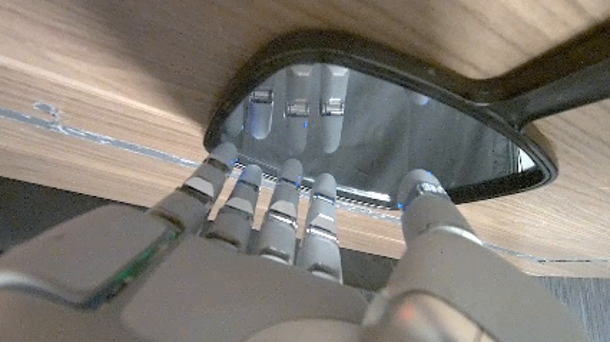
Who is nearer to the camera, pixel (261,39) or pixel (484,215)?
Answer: Pixel (261,39).
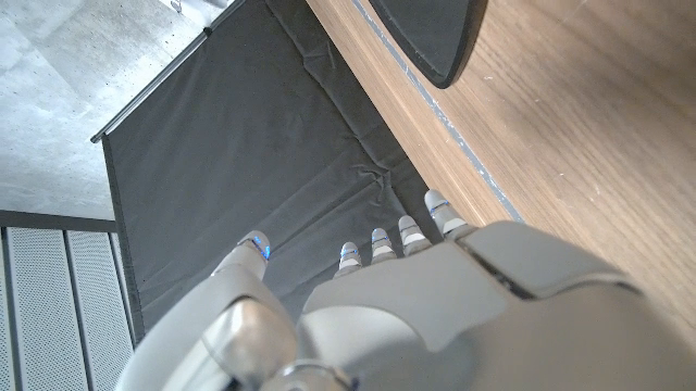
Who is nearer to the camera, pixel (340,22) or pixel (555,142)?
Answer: Pixel (555,142).
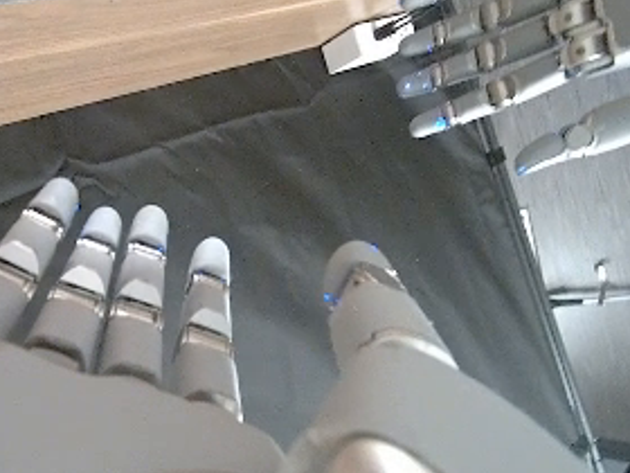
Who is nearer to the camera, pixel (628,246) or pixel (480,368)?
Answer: Pixel (480,368).
